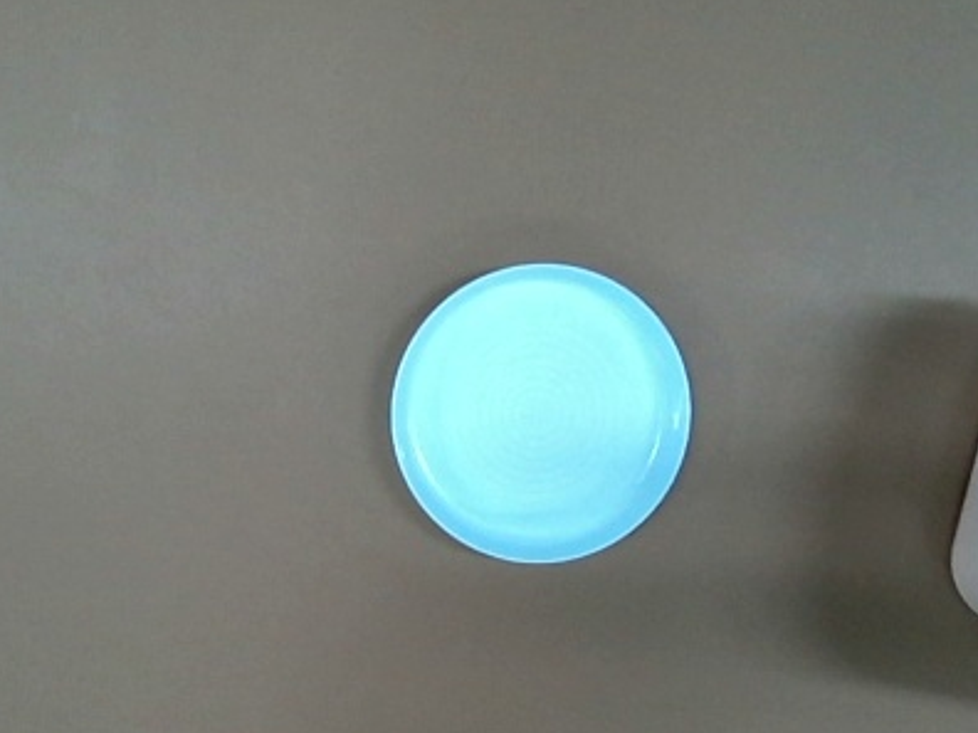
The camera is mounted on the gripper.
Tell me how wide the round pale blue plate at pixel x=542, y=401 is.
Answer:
18.6 cm.
